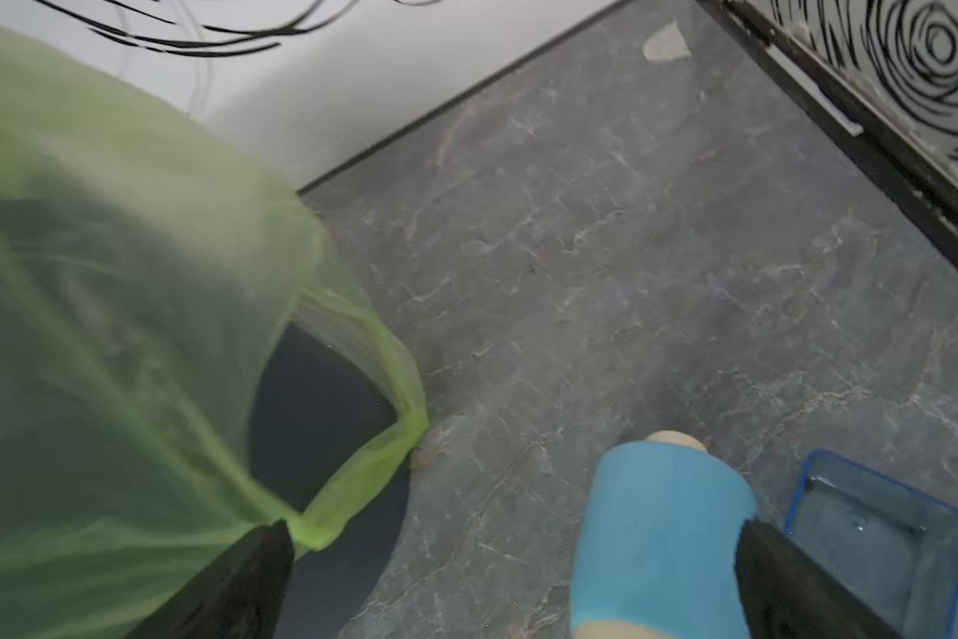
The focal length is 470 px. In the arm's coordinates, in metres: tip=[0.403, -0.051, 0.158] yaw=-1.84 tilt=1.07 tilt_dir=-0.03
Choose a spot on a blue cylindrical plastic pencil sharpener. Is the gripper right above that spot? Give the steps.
Blue cylindrical plastic pencil sharpener: pixel (661, 544)
Spot straight below the gripper: (594, 560)
Error right in the picture ≈ 0.020 m
Error up in the picture ≈ 0.004 m
Picture right, in the arm's axes = (cos(yaw), sin(yaw)) = (cos(-1.84), sin(-1.84)) = (-0.266, -0.964)
Picture up, in the arm's axes = (-sin(yaw), cos(yaw)) = (0.964, -0.266)
Move = error right × picture right + error up × picture up = 0.020 × (-0.266, -0.964) + 0.004 × (0.964, -0.266) = (-0.001, -0.020) m
Target = tip + move = (0.403, -0.051) + (-0.001, -0.020) = (0.402, -0.071) m
Length of the move = √((-0.001)² + (-0.020)²) = 0.02002 m
Lined up (within 0.02 m)? 0.02002 ≥ 0.02, so no
